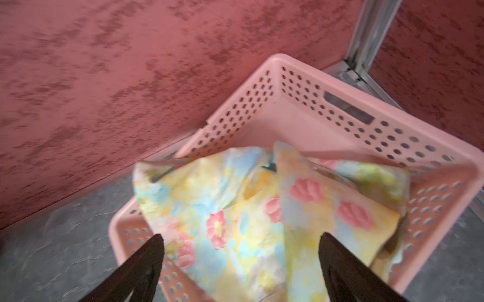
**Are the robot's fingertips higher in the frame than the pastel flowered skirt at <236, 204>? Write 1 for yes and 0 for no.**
0.

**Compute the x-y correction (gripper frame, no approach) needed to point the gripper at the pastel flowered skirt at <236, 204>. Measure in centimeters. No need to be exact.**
1 centimeter left; 7 centimeters down.

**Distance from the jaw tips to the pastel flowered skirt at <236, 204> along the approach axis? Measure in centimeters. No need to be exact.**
About 10 centimeters.

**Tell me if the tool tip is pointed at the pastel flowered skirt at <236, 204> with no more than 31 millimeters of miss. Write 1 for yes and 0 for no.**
0

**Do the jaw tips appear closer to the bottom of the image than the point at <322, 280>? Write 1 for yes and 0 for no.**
0.

